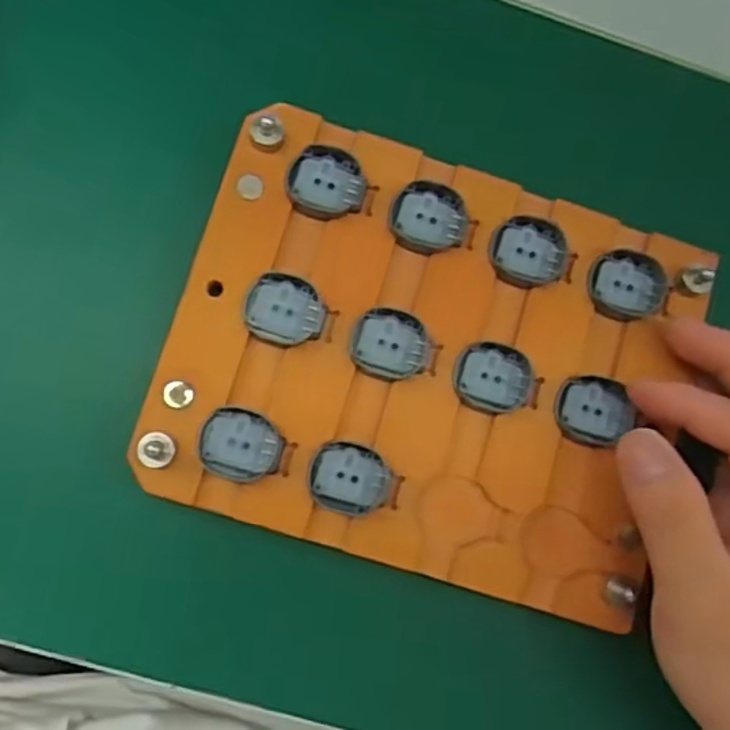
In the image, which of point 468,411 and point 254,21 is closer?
point 468,411

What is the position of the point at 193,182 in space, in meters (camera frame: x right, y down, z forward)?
(-0.068, -0.072, 0.301)

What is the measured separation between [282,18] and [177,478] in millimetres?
192

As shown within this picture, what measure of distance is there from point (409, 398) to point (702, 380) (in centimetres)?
11.1

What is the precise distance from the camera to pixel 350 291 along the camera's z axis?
28.2 centimetres

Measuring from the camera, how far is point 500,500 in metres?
0.281

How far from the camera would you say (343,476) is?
273 millimetres

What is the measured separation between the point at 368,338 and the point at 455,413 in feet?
0.138

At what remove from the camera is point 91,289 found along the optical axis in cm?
28.7

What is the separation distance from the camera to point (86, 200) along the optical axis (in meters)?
0.291

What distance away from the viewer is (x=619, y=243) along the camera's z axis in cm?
29.6

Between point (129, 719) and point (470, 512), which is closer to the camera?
point (470, 512)

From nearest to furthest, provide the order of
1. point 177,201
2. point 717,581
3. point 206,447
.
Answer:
1. point 717,581
2. point 206,447
3. point 177,201

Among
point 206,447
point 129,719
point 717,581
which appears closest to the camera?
point 717,581

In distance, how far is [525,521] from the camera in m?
0.281

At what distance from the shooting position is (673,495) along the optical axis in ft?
0.793

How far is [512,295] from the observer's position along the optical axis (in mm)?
290

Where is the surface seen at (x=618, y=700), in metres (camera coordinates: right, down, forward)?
(0.094, 0.124, 0.282)

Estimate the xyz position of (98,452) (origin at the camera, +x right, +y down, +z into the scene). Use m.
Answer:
(-0.099, 0.032, 0.282)

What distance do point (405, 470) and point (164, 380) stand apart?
91 millimetres

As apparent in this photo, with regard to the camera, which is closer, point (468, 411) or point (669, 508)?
point (669, 508)

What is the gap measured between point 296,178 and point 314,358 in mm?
68

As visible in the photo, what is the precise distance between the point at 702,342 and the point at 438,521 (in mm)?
114
